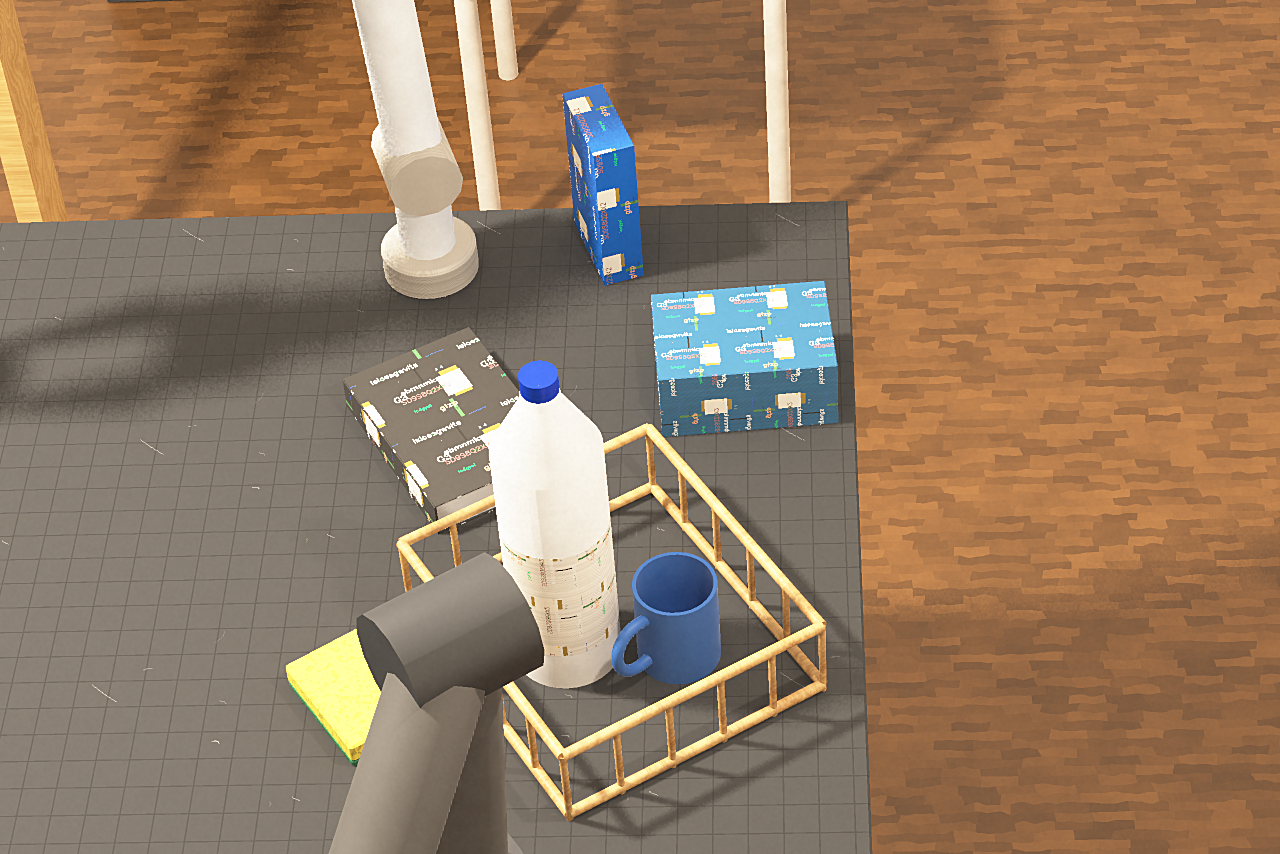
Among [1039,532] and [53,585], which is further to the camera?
[1039,532]

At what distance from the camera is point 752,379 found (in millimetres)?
2575

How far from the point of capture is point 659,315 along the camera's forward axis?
2.626 metres

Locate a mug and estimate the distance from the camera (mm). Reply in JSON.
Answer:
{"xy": [672, 620], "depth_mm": 2365}

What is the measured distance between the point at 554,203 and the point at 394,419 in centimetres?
147.8

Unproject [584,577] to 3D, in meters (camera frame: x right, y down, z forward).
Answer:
(-0.043, 0.117, 2.338)

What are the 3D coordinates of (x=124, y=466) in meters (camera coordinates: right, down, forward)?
(-0.452, 0.035, 2.631)

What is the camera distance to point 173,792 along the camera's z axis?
2371mm

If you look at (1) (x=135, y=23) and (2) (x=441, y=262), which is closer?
(2) (x=441, y=262)

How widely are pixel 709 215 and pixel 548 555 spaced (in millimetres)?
608

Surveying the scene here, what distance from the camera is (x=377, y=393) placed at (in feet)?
8.626

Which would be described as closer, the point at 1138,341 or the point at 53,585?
the point at 53,585

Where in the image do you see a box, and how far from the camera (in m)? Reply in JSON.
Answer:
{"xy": [745, 358], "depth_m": 2.582}

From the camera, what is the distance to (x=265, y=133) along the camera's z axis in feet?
13.746

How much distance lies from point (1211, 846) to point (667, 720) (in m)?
1.120

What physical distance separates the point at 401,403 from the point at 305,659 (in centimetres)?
28.9

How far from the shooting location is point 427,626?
185.3 centimetres

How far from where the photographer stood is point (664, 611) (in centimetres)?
245.2

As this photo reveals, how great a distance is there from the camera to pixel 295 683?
7.940 ft
